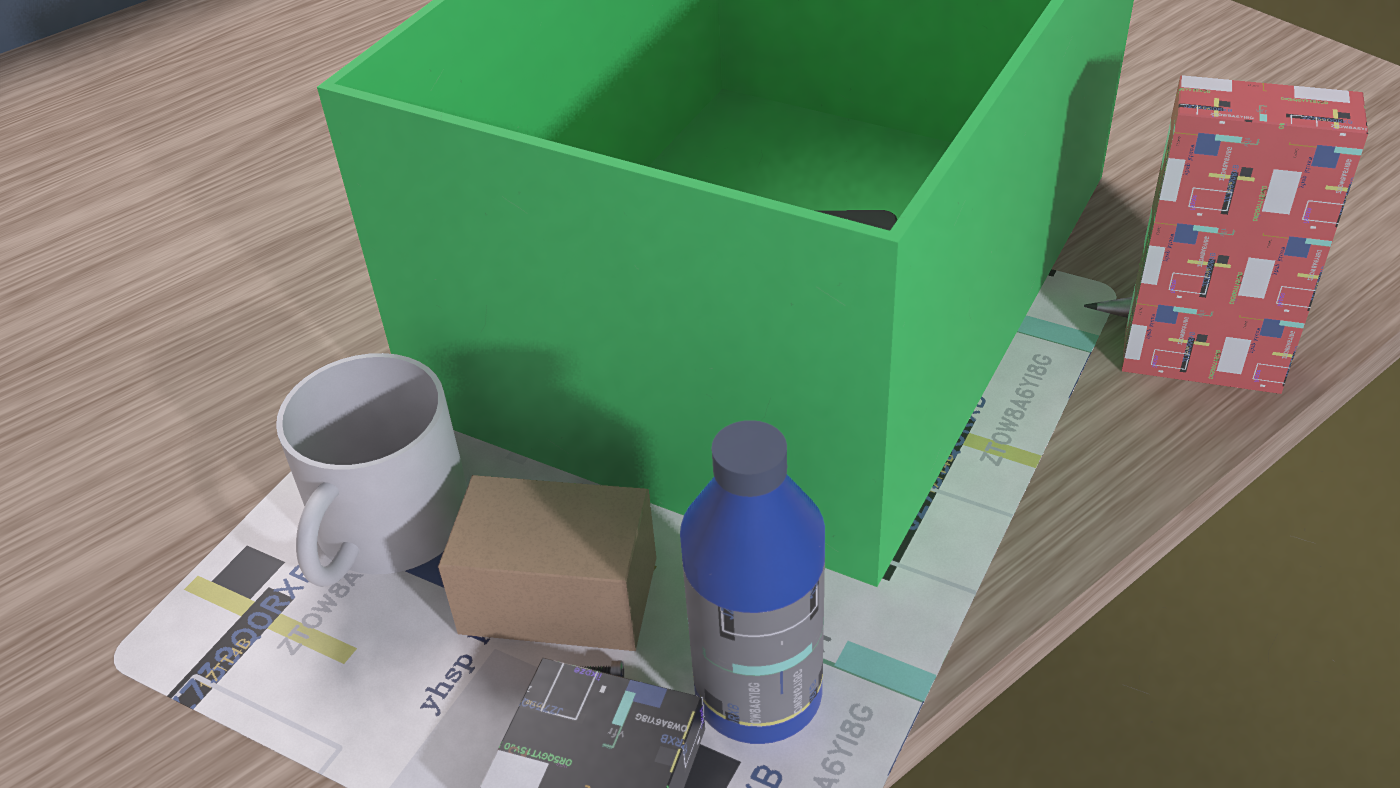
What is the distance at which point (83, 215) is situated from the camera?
0.976 meters

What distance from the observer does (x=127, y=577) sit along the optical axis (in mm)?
728

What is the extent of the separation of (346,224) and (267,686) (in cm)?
38.5

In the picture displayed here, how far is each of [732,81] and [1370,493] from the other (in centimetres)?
121.3

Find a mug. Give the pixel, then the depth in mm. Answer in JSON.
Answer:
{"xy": [380, 495], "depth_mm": 680}

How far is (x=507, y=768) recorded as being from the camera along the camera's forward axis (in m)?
0.599

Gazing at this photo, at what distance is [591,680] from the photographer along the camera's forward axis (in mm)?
630

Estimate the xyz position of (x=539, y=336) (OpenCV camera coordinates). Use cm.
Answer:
(-8.2, -2.9, 69.8)

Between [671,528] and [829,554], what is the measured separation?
0.089 meters

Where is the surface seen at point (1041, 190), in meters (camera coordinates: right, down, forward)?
(0.193, -0.115, 0.772)

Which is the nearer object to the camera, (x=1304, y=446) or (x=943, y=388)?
(x=943, y=388)

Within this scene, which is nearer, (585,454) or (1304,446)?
(585,454)

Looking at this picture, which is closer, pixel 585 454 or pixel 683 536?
pixel 683 536

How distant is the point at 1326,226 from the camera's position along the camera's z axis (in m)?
0.702

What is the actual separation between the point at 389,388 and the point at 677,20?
36.8 centimetres

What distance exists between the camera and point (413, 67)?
2.326 feet

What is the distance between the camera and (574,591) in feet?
2.125

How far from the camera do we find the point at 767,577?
553mm

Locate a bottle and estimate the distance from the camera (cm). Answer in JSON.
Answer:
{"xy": [754, 589], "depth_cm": 55.5}
